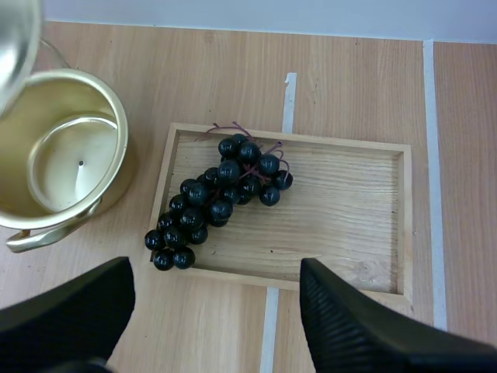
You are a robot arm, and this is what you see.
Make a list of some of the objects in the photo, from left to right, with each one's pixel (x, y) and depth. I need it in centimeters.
gold metal pot: [66, 158], 35.6 cm
black grape bunch: [244, 173], 30.3 cm
wooden tray: [347, 206], 31.8 cm

